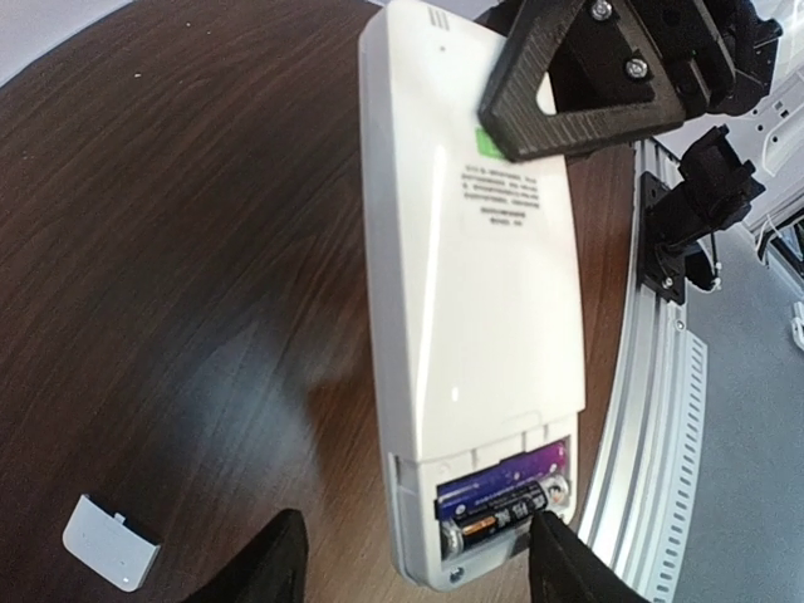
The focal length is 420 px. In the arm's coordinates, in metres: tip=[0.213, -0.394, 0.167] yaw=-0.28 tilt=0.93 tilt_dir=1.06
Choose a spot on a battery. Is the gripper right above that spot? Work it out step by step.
Battery: at (545, 495)
Going straight down, the gripper lands at: (417, 533)
Gap right in the picture ≈ 0.031 m
Gap up in the picture ≈ 0.008 m
Picture right, in the arm's axes = (cos(yaw), sin(yaw)) = (cos(-0.28), sin(-0.28)) = (0.961, -0.276)
Picture up, in the arm's axes = (-sin(yaw), cos(yaw)) = (0.276, 0.961)
Move = gap right × picture right + gap up × picture up = 0.031 × (0.961, -0.276) + 0.008 × (0.276, 0.961) = (0.032, -0.001) m
New position = tip + move = (0.213, -0.394) + (0.032, -0.001) = (0.245, -0.395) m
Length of the move = √(0.032² + (-0.001)²) = 0.032 m
Lined up (within 0.02 m)? 0.032 ≥ 0.02, so no
